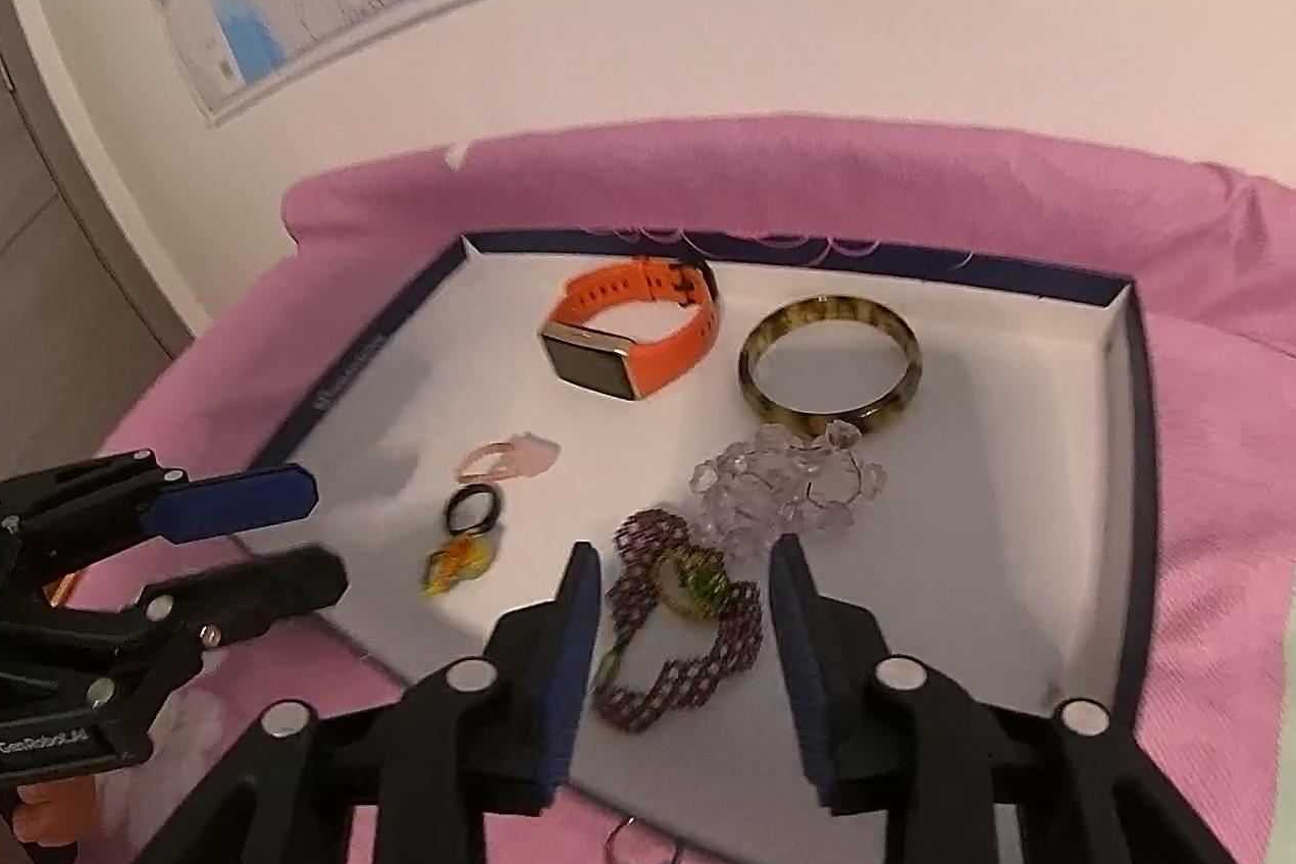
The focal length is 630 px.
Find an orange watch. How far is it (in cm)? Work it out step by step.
Position in the image: (613, 364)
Opposite edges: (550, 357), (717, 300)
Span in pixels = √((717 - 550)² + (357 - 300)²) = 176 px
True span ≈ 6.5 cm
Distance from the camera = focal length × true span / span in pixels = 630 × 6.5 / 176 = 23.3 cm
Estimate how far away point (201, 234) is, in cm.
80.0
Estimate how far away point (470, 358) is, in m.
0.268
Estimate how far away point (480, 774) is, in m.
0.063
